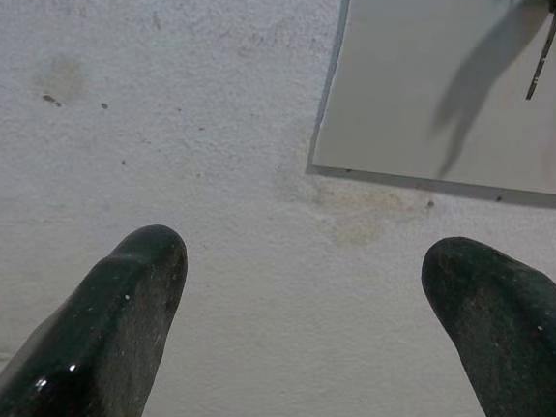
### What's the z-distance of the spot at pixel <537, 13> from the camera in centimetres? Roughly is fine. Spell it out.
Twenty-two centimetres.

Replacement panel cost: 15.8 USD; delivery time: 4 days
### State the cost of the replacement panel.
15.8 USD

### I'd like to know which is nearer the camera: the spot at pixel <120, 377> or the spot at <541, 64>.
The spot at pixel <120, 377>.

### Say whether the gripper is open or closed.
Open

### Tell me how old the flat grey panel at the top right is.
I can't tell the panel's age from the photo.

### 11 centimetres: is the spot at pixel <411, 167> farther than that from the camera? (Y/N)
Y.

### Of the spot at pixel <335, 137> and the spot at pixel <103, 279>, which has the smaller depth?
The spot at pixel <103, 279>.

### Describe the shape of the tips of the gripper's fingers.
Rounded

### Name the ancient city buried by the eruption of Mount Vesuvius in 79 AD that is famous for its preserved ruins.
Pompeii

